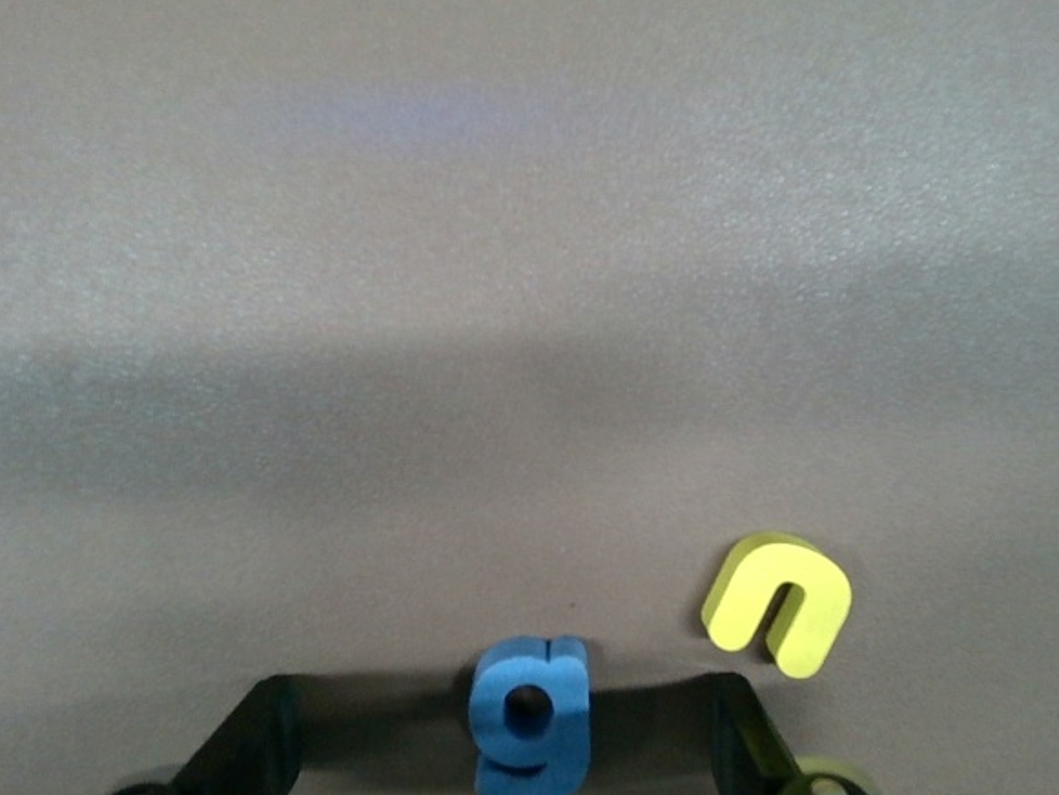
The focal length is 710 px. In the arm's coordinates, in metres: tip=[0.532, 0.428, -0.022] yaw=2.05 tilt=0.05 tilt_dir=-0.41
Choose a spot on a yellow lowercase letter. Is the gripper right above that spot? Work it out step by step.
Yellow lowercase letter: pixel (813, 620)
Going straight down, the gripper lands at: (504, 686)
Offset right in the image: about 0.062 m
Offset up in the image: about 0.028 m
Image right, in the arm's axes = (cos(yaw), sin(yaw)) = (cos(2.05), sin(2.05)) = (-0.461, 0.887)
Image up, in the arm's axes = (-sin(yaw), cos(yaw)) = (-0.887, -0.461)
Move = offset right * image right + offset up * image up = 0.062 * (-0.461, 0.887) + 0.028 * (-0.887, -0.461) = (-0.053, 0.042) m
Target = tip + move = (0.532, 0.428) + (-0.053, 0.042) = (0.479, 0.470) m
Length of the move = sqrt((-0.053)^2 + 0.042^2) = 0.068 m
Lined up (within 0.02 m)? 0.068 >= 0.02, so no
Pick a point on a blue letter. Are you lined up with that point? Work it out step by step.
Blue letter: pixel (529, 721)
Going straight down, the gripper lands at: (504, 686)
Offset right in the image: about 0.007 m
Offset up in the image: about 0.005 m (measured parallel to the ground, though from here the point appears below the landing spot)
Image right, in the arm's axes = (cos(yaw), sin(yaw)) = (cos(2.05), sin(2.05)) = (-0.461, 0.887)
Image up, in the arm's axes = (-sin(yaw), cos(yaw)) = (-0.887, -0.461)
Move = offset right * image right + offset up * image up = 0.007 * (-0.461, 0.887) + 0.005 * (-0.887, -0.461) = (-0.008, 0.004) m
Target = tip + move = (0.532, 0.428) + (-0.008, 0.004) = (0.524, 0.432) m
Length of the move = sqrt((-0.008)^2 + 0.004^2) = 0.009 m
Lined up (within 0.02 m)? 0.009 < 0.02, so yes
